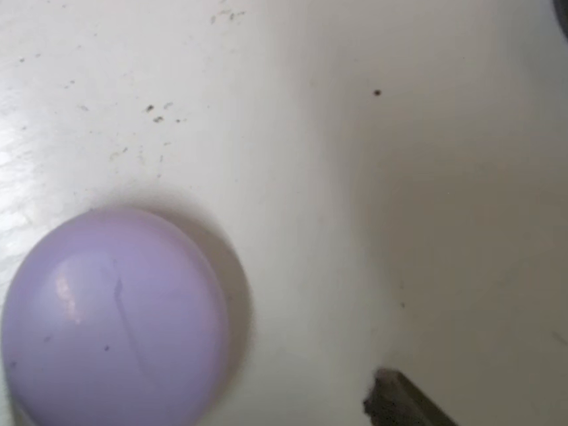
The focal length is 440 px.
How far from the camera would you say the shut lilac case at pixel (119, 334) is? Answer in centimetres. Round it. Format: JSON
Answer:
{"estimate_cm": 9}
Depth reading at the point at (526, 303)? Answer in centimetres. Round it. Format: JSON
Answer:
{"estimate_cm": 13}
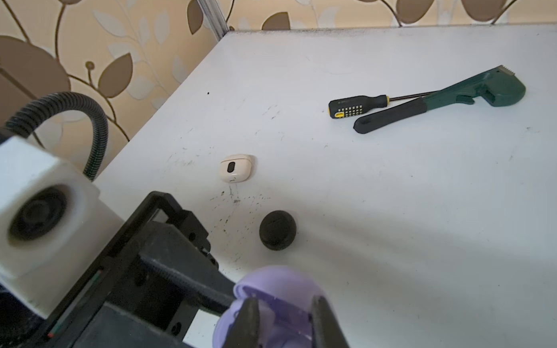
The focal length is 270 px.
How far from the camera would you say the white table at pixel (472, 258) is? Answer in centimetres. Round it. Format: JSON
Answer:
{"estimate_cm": 28}
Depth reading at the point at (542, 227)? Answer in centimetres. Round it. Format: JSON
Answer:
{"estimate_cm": 27}
